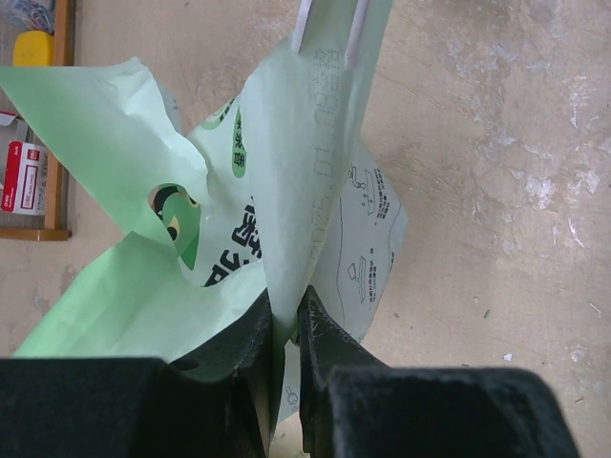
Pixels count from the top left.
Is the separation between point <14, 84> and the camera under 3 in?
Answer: Nope
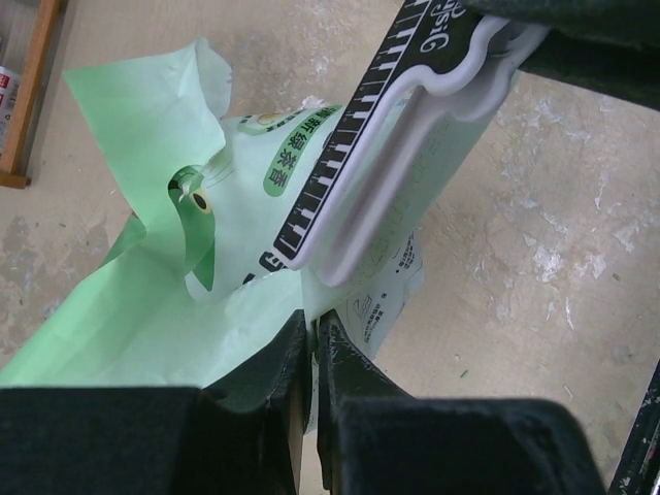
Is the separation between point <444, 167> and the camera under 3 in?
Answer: Nope
